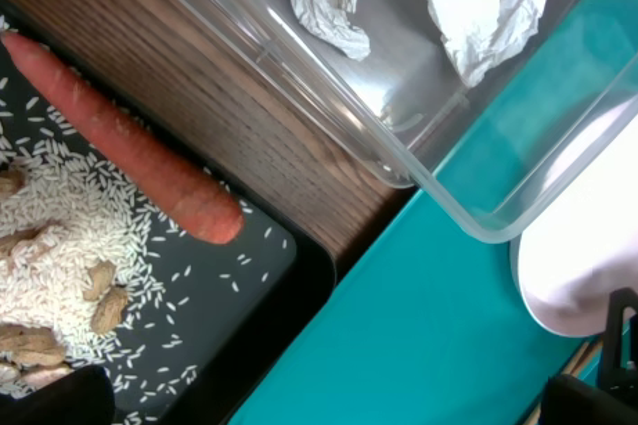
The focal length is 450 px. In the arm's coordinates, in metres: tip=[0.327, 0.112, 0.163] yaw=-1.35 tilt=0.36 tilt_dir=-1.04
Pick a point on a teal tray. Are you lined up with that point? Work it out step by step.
Teal tray: at (396, 395)
Spot straight below the gripper: (228, 205)
Gap right in the picture ≈ 0.119 m
Gap up in the picture ≈ -0.169 m
Picture right, in the arm's axes = (cos(yaw), sin(yaw)) = (cos(-1.35), sin(-1.35)) = (0.219, -0.976)
Picture up, in the arm's axes = (-sin(yaw), cos(yaw)) = (0.976, 0.219)
Move = gap right × picture right + gap up × picture up = 0.119 × (0.219, -0.976) + (-0.169) × (0.976, 0.219) = (-0.139, -0.153) m
Goal = tip + move = (0.327, 0.112) + (-0.139, -0.153) = (0.188, -0.041) m
Length of the move = √((-0.139)² + (-0.153)²) = 0.207 m
Lined up (within 0.02 m)? 0.207 ≥ 0.02, so no
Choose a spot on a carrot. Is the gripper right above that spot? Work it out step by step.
Carrot: at (180, 188)
Spot straight below the gripper: (228, 205)
Gap right in the picture ≈ -0.021 m
Gap up in the picture ≈ 0.010 m
Picture right, in the arm's axes = (cos(yaw), sin(yaw)) = (cos(-1.35), sin(-1.35)) = (0.219, -0.976)
Picture up, in the arm's axes = (-sin(yaw), cos(yaw)) = (0.976, 0.219)
Move = gap right × picture right + gap up × picture up = -0.021 × (0.219, -0.976) + 0.010 × (0.976, 0.219) = (0.005, 0.023) m
Goal = tip + move = (0.327, 0.112) + (0.005, 0.023) = (0.332, 0.135) m
Length of the move = √(0.005² + 0.023²) = 0.024 m
Lined up (within 0.02 m)? 0.024 ≥ 0.02, so no
